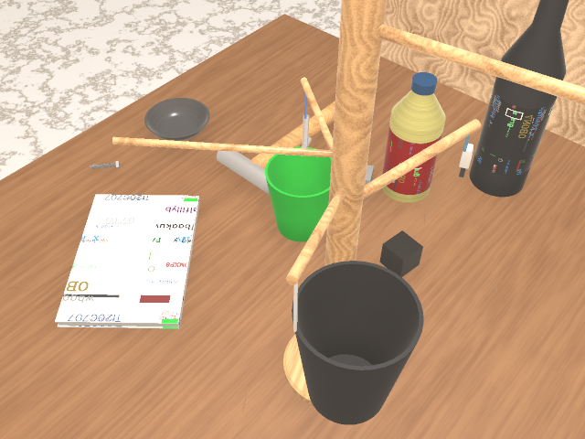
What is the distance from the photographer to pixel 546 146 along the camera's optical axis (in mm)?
947

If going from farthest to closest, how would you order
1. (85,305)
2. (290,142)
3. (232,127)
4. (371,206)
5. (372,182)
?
(232,127) → (290,142) → (371,206) → (85,305) → (372,182)

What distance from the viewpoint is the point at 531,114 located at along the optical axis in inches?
30.34

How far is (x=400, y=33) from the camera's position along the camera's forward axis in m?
0.377

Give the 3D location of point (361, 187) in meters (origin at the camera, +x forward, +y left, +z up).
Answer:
(0.482, -0.052, 0.025)

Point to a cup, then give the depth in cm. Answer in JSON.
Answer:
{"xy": [298, 182], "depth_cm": 83.0}

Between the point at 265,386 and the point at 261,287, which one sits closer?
the point at 265,386

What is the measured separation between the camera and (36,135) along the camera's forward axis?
243.9cm

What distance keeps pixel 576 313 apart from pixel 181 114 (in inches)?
24.56

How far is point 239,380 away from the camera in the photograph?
68.2 cm

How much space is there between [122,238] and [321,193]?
262 mm

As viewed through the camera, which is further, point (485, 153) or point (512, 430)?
point (485, 153)

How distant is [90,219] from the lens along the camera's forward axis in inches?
32.54

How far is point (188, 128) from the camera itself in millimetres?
967

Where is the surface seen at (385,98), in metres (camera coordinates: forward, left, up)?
(1.028, -0.150, 0.196)

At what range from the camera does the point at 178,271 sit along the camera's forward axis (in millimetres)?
769

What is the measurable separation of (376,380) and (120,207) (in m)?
0.518

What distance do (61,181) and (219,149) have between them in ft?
1.658
